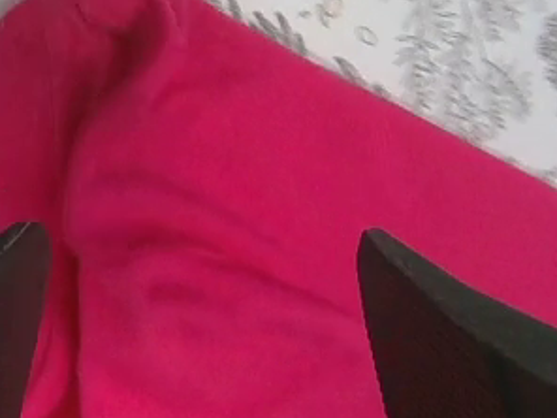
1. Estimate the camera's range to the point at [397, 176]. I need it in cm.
25.8 cm
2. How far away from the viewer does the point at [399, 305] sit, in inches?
4.7 in
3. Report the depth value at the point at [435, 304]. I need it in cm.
10.4 cm
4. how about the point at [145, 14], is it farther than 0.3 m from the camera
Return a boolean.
False
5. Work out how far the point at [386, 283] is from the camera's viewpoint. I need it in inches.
5.0 in
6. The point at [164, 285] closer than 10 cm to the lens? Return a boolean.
False
